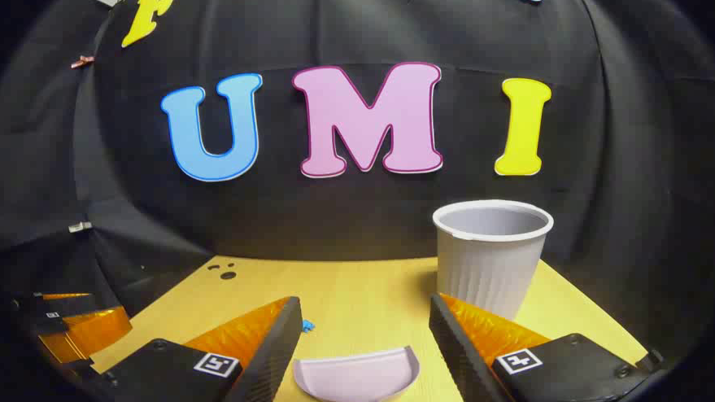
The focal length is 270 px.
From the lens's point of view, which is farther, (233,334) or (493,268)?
(493,268)

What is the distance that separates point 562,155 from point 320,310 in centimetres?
84.9

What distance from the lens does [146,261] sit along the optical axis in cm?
70.6

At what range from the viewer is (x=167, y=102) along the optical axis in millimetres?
553

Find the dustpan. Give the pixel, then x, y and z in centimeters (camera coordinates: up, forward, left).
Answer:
(356,381), at (-33.8, 33.1, 0.4)

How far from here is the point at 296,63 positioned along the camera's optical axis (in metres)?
0.56

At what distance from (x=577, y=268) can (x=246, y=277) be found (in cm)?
113.3

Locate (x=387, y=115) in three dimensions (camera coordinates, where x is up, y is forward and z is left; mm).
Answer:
(235, 602, -73)

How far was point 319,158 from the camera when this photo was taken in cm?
64.8

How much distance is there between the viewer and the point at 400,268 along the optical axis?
2.356 ft

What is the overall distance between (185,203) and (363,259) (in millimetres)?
600

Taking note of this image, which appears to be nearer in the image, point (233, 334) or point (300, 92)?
point (233, 334)

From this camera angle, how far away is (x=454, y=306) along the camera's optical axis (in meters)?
0.13

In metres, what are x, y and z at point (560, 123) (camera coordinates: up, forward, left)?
(0.258, 0.581, -0.618)

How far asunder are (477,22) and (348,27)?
361mm

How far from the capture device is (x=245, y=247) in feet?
2.57

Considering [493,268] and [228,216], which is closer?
[493,268]

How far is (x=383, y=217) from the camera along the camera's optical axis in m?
0.71
